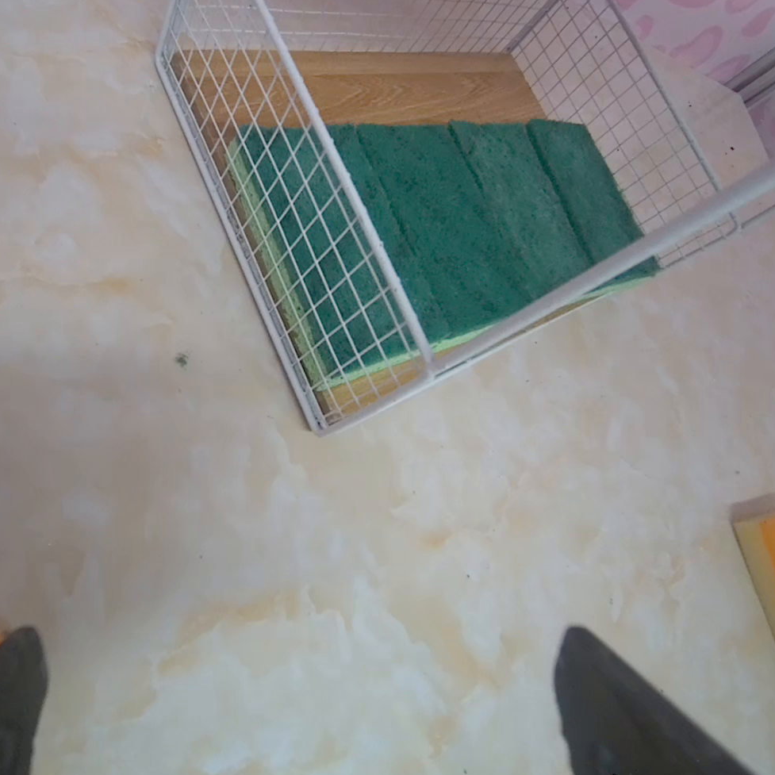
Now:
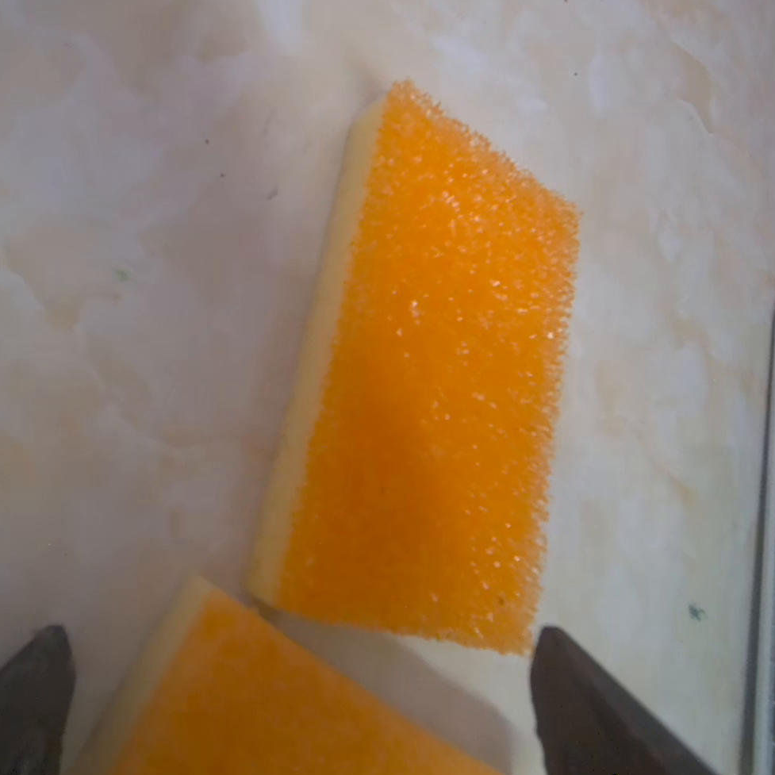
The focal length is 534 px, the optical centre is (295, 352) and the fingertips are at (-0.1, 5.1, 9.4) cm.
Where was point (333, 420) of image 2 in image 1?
out of view
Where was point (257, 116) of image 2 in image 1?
out of view
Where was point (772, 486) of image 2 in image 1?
[221, 208]
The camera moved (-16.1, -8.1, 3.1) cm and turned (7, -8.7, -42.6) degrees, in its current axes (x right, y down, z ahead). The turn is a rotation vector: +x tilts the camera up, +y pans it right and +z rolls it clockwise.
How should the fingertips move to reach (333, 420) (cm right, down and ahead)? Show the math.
Match in image 1: out of view, so can't triangulate
Depth ≈ 10.9 cm
Right of the camera = (x - centre x) · depth / focal length = (333 - 295) · 10.9 / 534 = 0.8 cm
Down from the camera = (y - centre y) · depth / focal length = (420 - 352) · 10.9 / 534 = 1.4 cm
Offset = (right, down, depth) - fingertips = (0.8, 1.4, 10.9) - (-0.1, 5.1, 9.4) = (0.9, -3.7, 1.5) cm
Is that point where the fingertips would close? no
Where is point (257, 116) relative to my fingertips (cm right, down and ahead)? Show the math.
Match in image 1: out of view, so can't triangulate
Depth ≈ 12.9 cm
Right of the camera ≈ -0.9 cm
Down from the camera ≈ -5.4 cm
Offset = (right, down, depth) - fingertips = (-0.9, -5.4, 12.9) - (-0.1, 5.1, 9.4) = (-0.8, -10.5, 3.5) cm
Is that point where the fingertips would close? no
